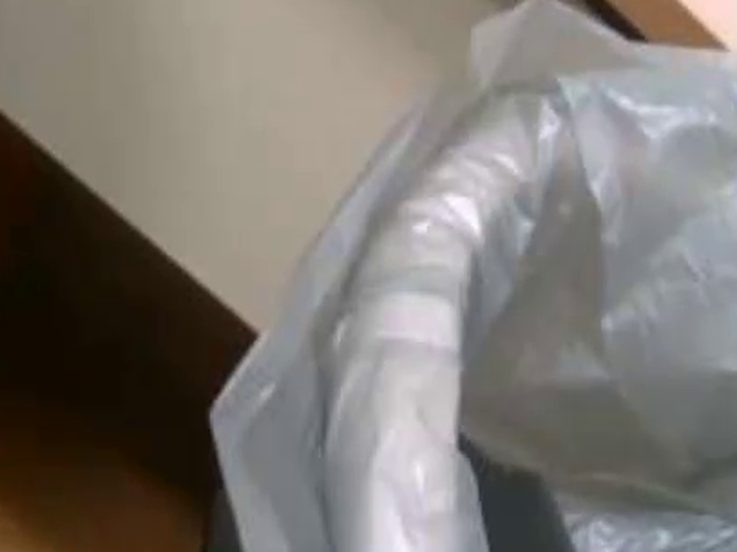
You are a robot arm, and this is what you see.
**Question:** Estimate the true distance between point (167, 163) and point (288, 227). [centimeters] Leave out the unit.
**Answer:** 5.2

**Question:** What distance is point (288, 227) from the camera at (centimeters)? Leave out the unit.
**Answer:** 35.2

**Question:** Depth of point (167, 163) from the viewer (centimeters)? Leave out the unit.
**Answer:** 35.0

